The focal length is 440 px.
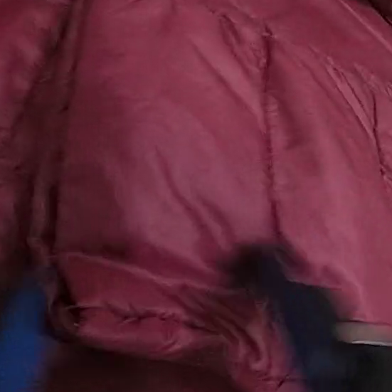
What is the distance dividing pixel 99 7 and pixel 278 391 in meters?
0.133

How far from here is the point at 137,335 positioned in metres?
0.101

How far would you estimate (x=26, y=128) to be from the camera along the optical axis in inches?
4.98

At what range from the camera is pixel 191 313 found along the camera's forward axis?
0.108m

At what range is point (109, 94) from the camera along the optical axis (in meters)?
0.118

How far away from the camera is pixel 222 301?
111 mm

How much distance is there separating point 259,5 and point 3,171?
5.35 inches

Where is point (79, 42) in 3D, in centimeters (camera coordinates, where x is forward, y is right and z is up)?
(12.8, -3.7, 4.8)

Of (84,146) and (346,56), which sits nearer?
(84,146)

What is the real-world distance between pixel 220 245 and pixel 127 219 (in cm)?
2.6

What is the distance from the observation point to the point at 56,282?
0.100m

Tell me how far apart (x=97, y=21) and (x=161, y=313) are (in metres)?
0.091

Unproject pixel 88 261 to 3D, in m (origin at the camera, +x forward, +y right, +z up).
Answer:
(0.103, -0.026, -0.016)

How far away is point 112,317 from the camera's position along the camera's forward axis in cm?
10.0

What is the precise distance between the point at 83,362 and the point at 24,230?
1.61 inches

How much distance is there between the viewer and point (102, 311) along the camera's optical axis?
0.099 meters

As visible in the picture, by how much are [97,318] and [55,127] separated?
0.058 meters

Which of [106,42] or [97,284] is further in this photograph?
[106,42]

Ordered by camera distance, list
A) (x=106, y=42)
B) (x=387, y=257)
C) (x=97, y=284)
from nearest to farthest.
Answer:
(x=97, y=284) → (x=106, y=42) → (x=387, y=257)

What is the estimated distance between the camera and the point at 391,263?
172 millimetres

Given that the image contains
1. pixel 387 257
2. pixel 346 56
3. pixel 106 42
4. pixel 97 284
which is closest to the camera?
pixel 97 284

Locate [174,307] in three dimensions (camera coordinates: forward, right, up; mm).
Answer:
(106, -5, -28)

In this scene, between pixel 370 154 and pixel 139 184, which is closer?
pixel 139 184
